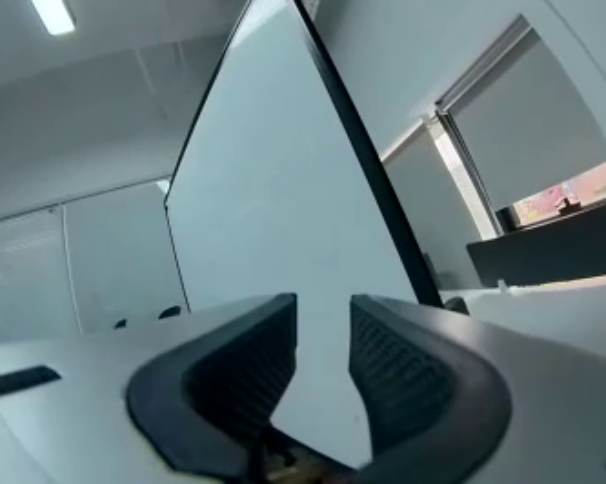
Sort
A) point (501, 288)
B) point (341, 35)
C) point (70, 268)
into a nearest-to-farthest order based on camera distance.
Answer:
1. point (501, 288)
2. point (341, 35)
3. point (70, 268)

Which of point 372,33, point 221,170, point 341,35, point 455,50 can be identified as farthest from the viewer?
point 341,35

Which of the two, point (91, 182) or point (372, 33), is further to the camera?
point (91, 182)

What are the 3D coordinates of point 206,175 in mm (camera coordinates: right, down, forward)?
(-263, -171, 707)

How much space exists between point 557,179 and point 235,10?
2.949 metres

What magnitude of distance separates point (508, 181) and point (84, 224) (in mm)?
3175

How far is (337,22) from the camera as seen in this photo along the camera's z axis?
5.385 feet

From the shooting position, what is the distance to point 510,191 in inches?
45.01

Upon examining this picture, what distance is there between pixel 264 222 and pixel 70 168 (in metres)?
2.761

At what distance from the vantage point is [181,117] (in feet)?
7.954

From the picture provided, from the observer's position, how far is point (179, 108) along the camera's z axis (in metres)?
2.420

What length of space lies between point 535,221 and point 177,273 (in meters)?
2.581

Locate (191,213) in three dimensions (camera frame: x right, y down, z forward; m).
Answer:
(-0.373, -0.083, 0.893)

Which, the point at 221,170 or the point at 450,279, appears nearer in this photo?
the point at 221,170

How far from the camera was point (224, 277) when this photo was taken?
0.757m

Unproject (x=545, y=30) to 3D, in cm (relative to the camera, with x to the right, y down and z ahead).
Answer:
(83.6, -65.8, 54.5)

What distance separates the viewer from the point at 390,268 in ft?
0.996

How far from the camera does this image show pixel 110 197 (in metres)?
2.253

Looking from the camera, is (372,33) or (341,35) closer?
(372,33)

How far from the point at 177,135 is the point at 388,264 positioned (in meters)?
2.695

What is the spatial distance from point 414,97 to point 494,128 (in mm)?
493

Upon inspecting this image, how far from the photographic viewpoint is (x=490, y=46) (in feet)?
2.624

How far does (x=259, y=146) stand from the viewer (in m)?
0.462
